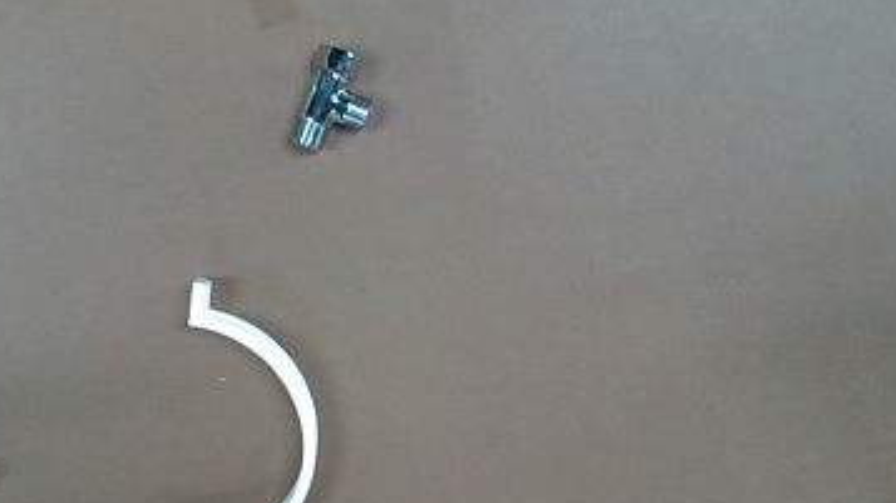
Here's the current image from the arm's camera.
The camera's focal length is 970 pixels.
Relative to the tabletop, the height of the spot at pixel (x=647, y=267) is 0.0 cm.
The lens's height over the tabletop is 56.5 cm.
